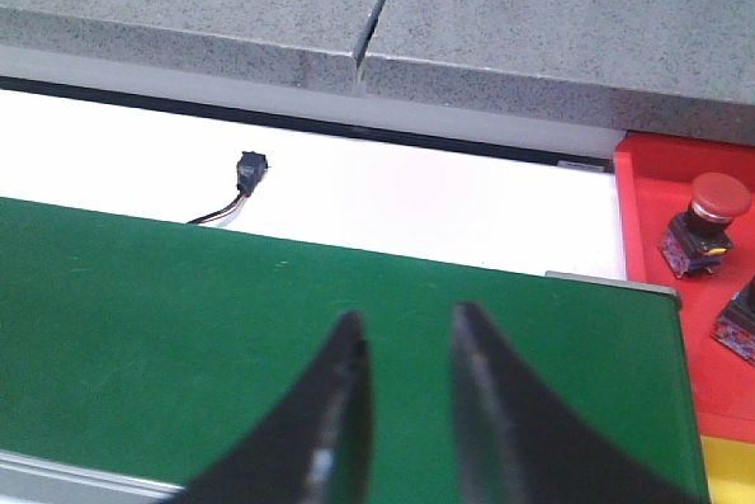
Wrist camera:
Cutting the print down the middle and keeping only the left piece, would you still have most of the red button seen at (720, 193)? no
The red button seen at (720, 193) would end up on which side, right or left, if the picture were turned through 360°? right
